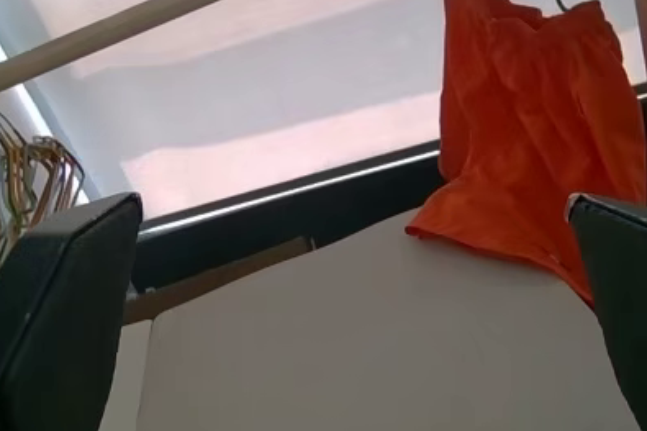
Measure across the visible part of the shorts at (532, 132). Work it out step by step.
Real span ≈ 19.5 cm
Edges: (442, 119), (645, 150)
Span in pixels = √((645 - 442)² + (150 - 119)²) = 205 px
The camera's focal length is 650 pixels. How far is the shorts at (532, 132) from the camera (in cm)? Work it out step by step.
Distance = focal length × real span / span in pixels = 650 × 19.5 / 205 = 61.8 cm
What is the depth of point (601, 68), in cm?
56.0
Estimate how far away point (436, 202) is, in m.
0.66
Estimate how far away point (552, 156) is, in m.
0.58
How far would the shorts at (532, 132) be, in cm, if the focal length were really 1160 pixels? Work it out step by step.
Distance = focal length × real span / span in pixels = 1160 × 19.5 / 205 = 110.3 cm
